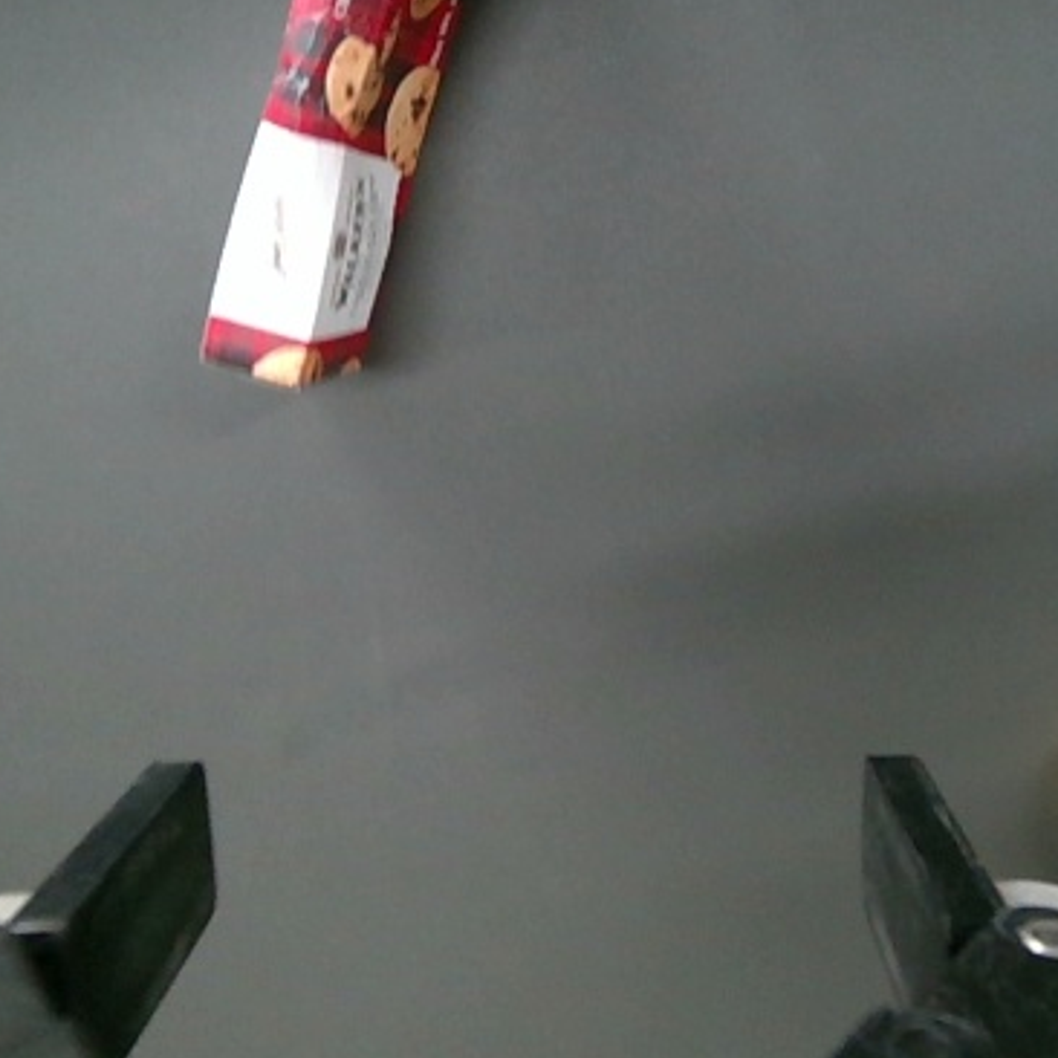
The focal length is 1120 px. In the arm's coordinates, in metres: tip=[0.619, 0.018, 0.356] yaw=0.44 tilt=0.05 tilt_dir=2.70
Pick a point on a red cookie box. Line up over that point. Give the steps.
Red cookie box: pixel (362, 47)
Where the gripper would land: (600, 420)
Gap right in the image ≈ -0.082 m
Gap up in the image ≈ 0.147 m
Image right, in the arm's axes = (cos(yaw), sin(yaw)) = (cos(0.44), sin(0.44)) = (0.905, 0.426)
Image up, in the arm's axes = (-sin(yaw), cos(yaw)) = (-0.426, 0.905)
Move = gap right × image right + gap up × image up = -0.082 × (0.905, 0.426) + 0.147 × (-0.426, 0.905) = (-0.137, 0.098) m
Target = tip + move = (0.619, 0.018) + (-0.137, 0.098) = (0.482, 0.116) m
Length of the move = √((-0.137)² + 0.098²) = 0.168 m
Already lined up (within 0.02 m)? 0.168 ≥ 0.02, so no
